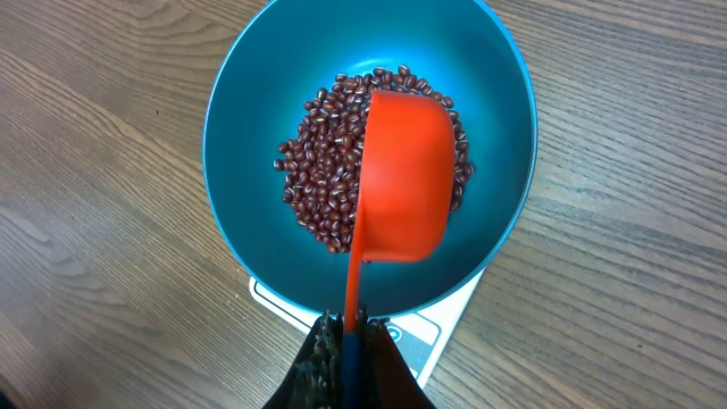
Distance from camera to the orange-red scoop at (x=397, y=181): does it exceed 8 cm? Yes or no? yes
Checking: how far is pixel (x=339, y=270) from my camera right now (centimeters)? approx. 22.0 cm
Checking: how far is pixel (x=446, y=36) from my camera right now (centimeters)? approx. 18.9 cm
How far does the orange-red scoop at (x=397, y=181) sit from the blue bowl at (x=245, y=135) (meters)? approx. 0.136 m
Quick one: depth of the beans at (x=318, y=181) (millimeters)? approx. 231 mm
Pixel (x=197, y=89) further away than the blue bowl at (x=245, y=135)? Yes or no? yes
